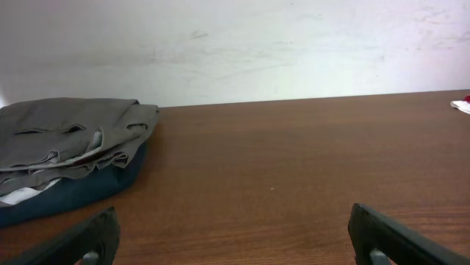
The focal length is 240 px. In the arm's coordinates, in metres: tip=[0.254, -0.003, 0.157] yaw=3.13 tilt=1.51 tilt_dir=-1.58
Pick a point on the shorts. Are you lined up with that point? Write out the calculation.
Shorts: at (70, 136)
Spot straight below the gripper: below the image
Error right in the image: about -0.261 m
Error up in the image: about 0.249 m
Image right, in the arm's axes = (cos(yaw), sin(yaw)) = (cos(3.13), sin(3.13)) = (-1.000, 0.012)
Image up, in the arm's axes = (-sin(yaw), cos(yaw)) = (-0.012, -1.000)
Move = error right * image right + error up * image up = -0.261 * (-1.000, 0.012) + 0.249 * (-0.012, -1.000) = (0.258, -0.252) m
Target = tip + move = (0.254, -0.003) + (0.258, -0.252) = (0.512, -0.255) m
Distance to move = sqrt(0.258^2 + (-0.252)^2) = 0.361 m
Lined up (within 0.02 m)? 0.361 >= 0.02, so no
